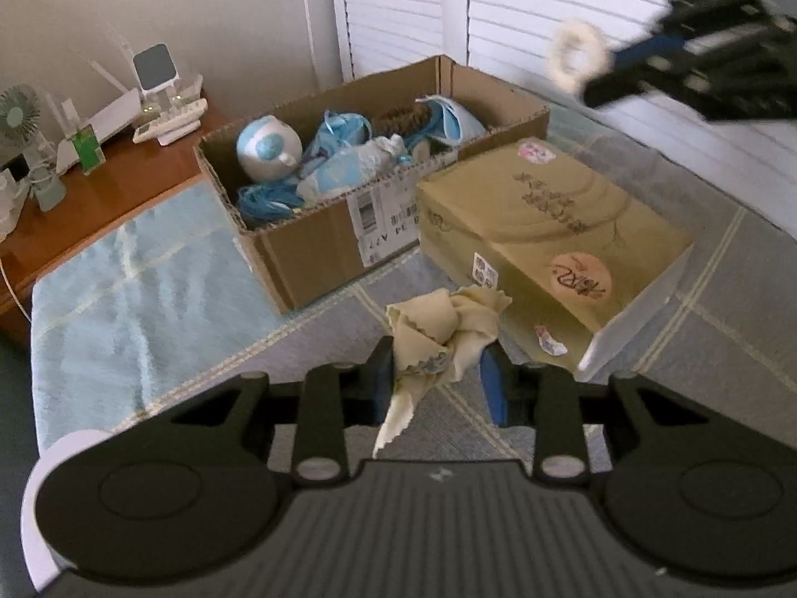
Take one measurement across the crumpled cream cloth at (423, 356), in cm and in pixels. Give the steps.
Physical span ≈ 3.4 cm
Edges: (385, 314), (448, 383)
Span in the image = √((448 − 385)² + (383 − 314)²) = 93 px
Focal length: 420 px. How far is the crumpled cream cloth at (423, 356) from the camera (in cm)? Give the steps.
Depth = focal length × physical span ÷ span in the image = 420 × 3.4 ÷ 93 = 15.4 cm
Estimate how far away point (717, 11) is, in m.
0.143
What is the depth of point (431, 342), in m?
0.138
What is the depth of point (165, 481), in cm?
4.7
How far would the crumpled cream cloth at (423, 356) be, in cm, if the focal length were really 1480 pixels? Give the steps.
Depth = focal length × physical span ÷ span in the image = 1480 × 3.4 ÷ 93 = 54.1 cm
